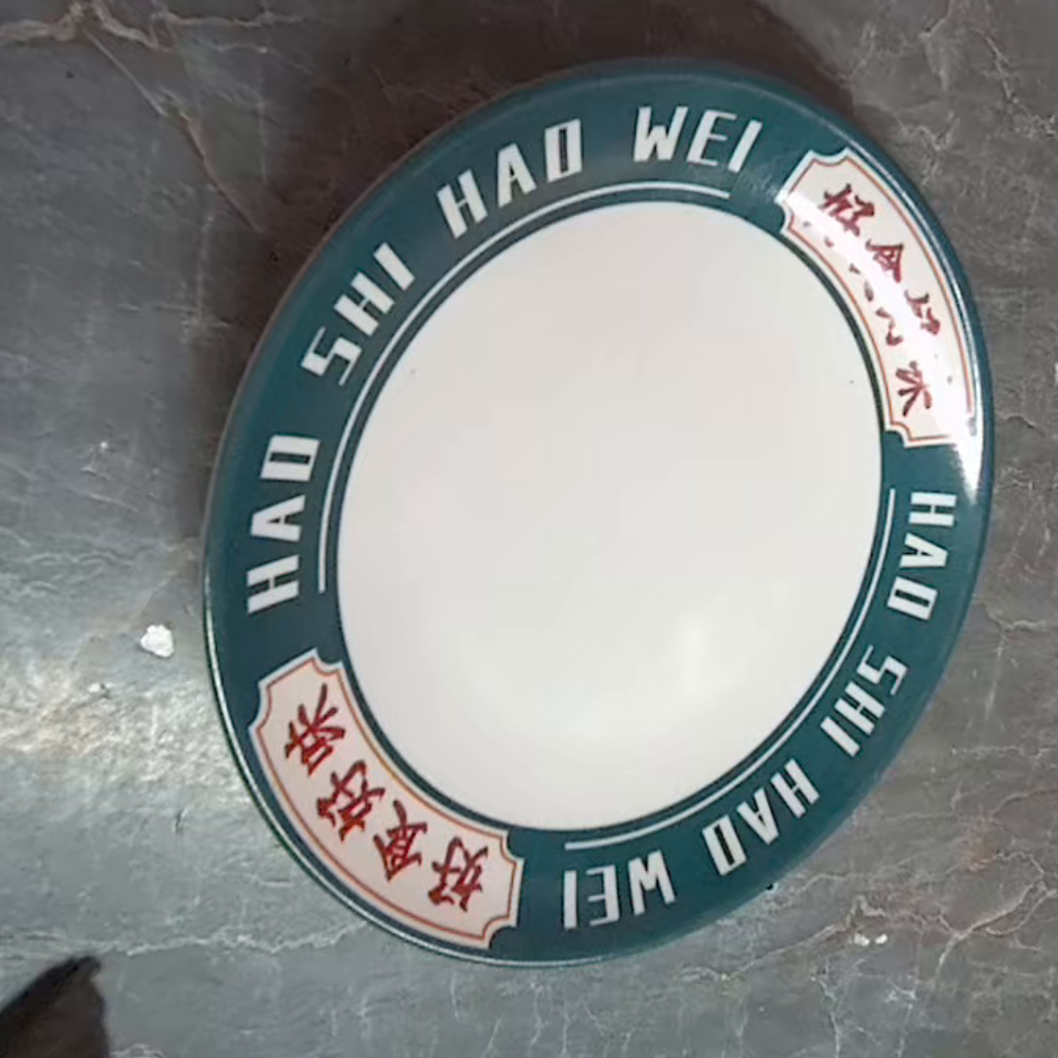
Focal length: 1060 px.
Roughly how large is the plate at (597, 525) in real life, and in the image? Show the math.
Real size ≈ 17.8 cm
Edge pixels: (347, 904), (846, 124)
Size in the image = √((846 − 347)² + (904 − 124)²) = 926 px
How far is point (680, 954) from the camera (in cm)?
28.8
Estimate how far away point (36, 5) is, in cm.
17.8
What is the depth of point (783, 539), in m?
0.26
